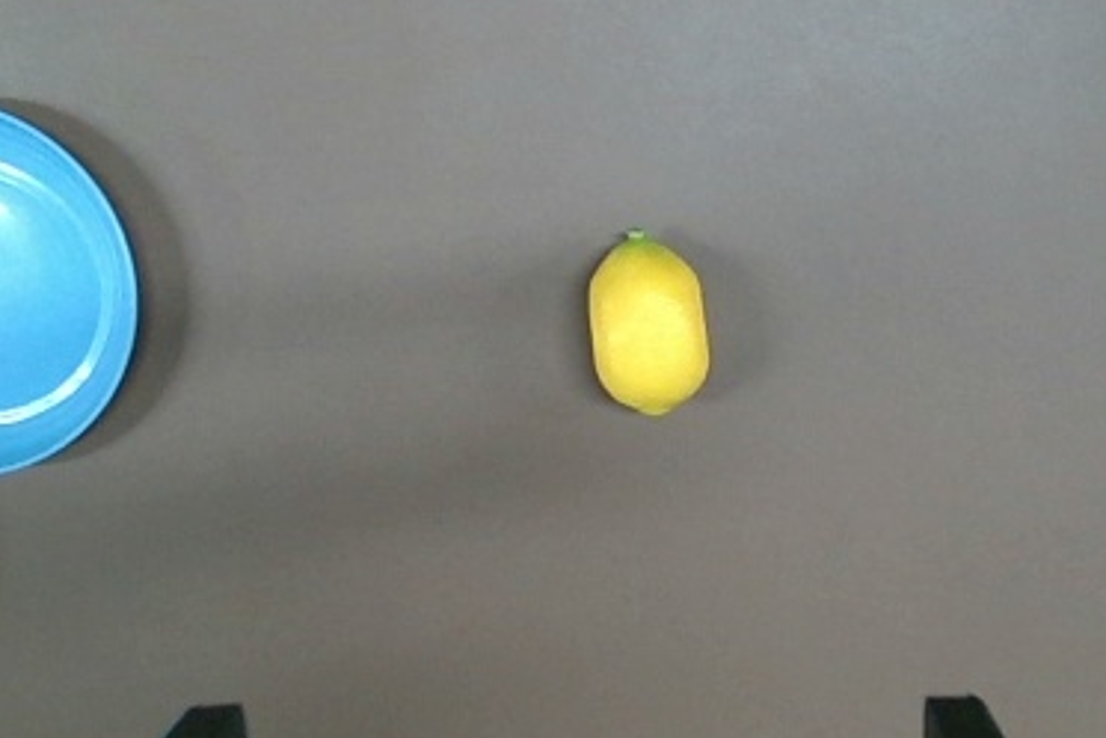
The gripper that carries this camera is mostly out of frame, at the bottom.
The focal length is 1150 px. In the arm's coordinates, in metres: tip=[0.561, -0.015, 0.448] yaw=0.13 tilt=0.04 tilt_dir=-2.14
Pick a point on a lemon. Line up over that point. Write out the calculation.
Lemon: at (641, 300)
Going straight down, the gripper lands at: (654, 306)
Gap right in the image ≈ -0.006 m
Gap up in the image ≈ 0.003 m
Image right, in the arm's axes = (cos(yaw), sin(yaw)) = (cos(0.13), sin(0.13)) = (0.992, 0.130)
Image up, in the arm's axes = (-sin(yaw), cos(yaw)) = (-0.130, 0.992)
Move = gap right × image right + gap up × image up = -0.006 × (0.992, 0.130) + 0.003 × (-0.130, 0.992) = (-0.006, 0.002) m
New position = tip + move = (0.561, -0.015) + (-0.006, 0.002) = (0.555, -0.013) m
Distance to move = √((-0.006)² + 0.002²) = 0.006 m
Already lined up (within 0.02 m)? 0.006 < 0.02, so yes
